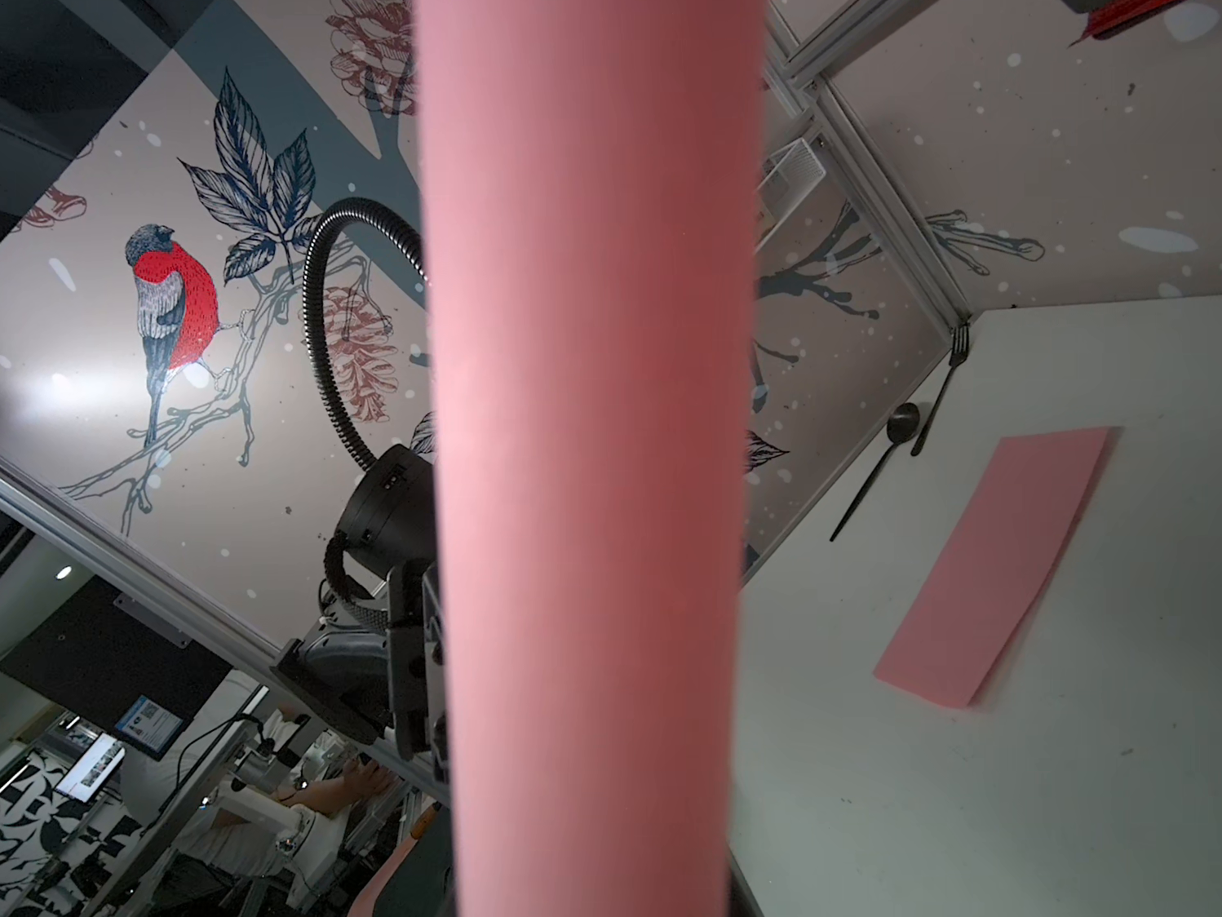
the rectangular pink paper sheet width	9.6cm
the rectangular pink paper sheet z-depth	53.9cm
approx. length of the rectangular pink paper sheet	30.0cm
